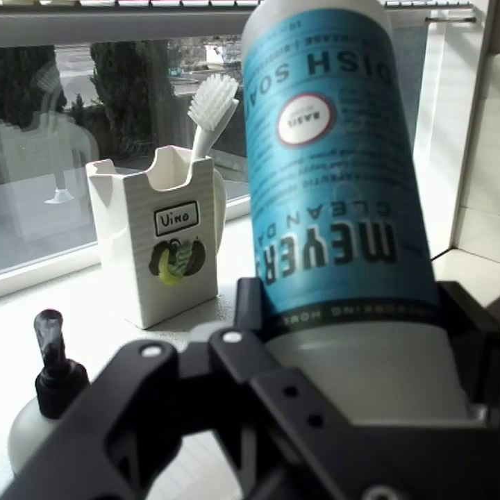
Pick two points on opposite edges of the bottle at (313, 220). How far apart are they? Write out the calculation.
Real span ≈ 5.2 cm
Edge pixels: (253, 233), (419, 199)
Apparent span = √((419 − 253)² + (233 − 199)²) = 169 px
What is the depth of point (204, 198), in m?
0.57
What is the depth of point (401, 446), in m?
0.09
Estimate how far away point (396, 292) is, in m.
0.14
